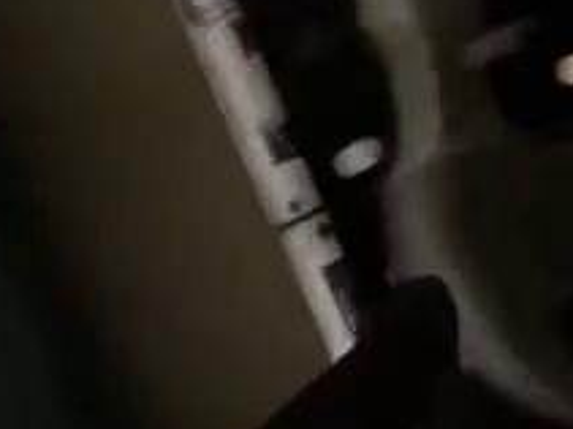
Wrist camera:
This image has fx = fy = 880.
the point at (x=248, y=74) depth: 236 mm
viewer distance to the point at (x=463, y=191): 148 mm
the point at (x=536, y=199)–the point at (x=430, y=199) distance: 18 mm
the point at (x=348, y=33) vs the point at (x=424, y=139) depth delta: 81 mm
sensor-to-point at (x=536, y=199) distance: 148 mm
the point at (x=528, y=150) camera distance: 147 mm
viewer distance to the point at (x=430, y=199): 149 mm
